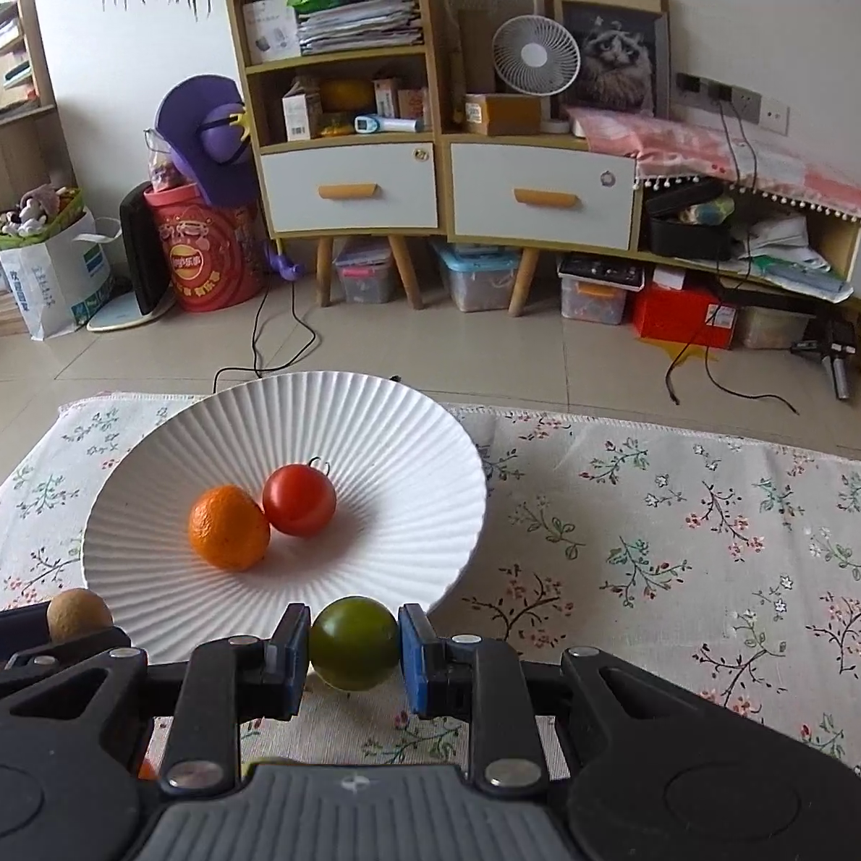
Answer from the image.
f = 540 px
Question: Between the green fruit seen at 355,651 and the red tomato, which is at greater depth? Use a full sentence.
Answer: For the green fruit seen at 355,651 versus the red tomato, the deeper object is the red tomato.

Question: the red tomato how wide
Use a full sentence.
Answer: The width across the red tomato works out to 3.7cm.

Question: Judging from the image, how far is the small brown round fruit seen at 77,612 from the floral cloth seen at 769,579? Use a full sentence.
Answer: A string stretched from the small brown round fruit seen at 77,612 to the floral cloth seen at 769,579 would measure 33.4cm.

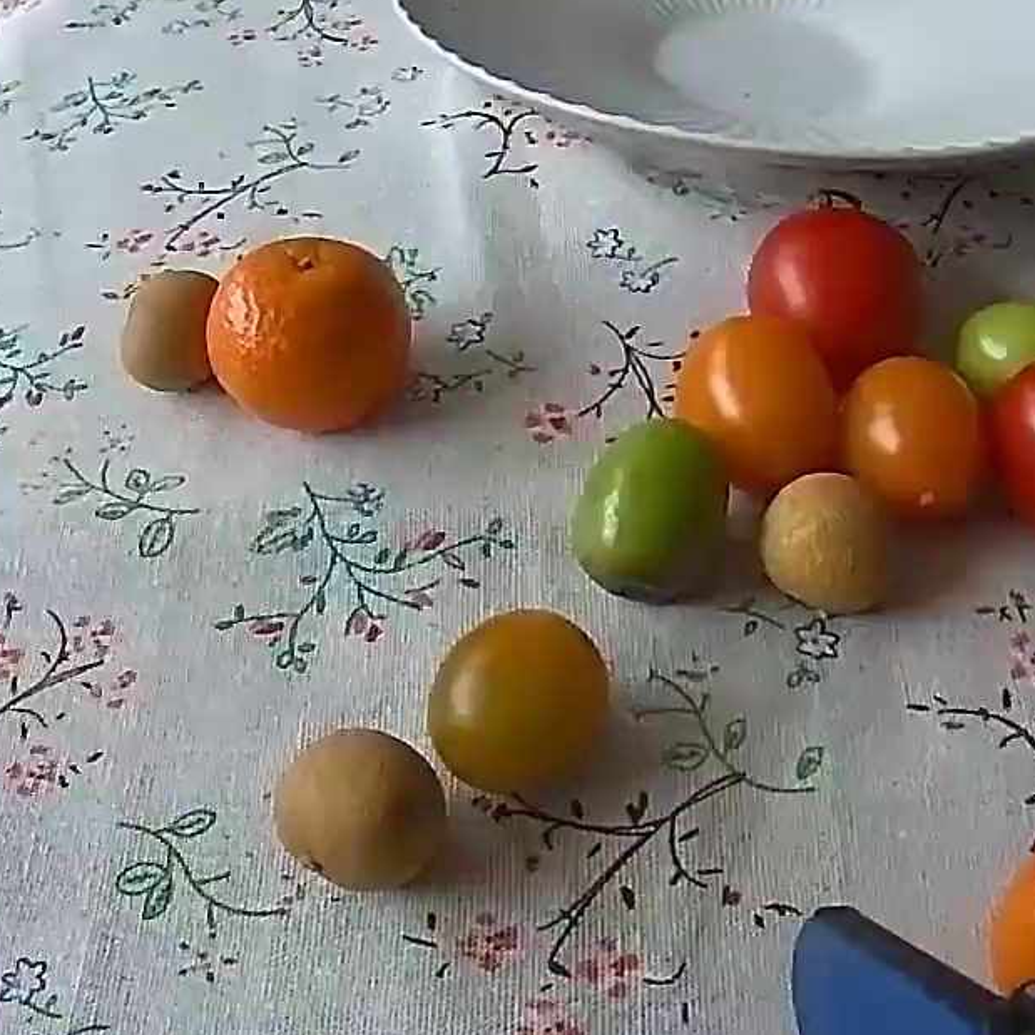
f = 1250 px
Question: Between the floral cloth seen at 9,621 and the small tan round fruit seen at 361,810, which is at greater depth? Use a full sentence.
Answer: For the floral cloth seen at 9,621 versus the small tan round fruit seen at 361,810, the deeper object is the floral cloth.

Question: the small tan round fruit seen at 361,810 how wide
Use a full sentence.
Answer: The width across the small tan round fruit seen at 361,810 works out to 2.6cm.

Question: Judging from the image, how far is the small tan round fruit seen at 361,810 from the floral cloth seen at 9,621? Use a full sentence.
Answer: A string stretched from the small tan round fruit seen at 361,810 to the floral cloth seen at 9,621 would measure 9.6cm.

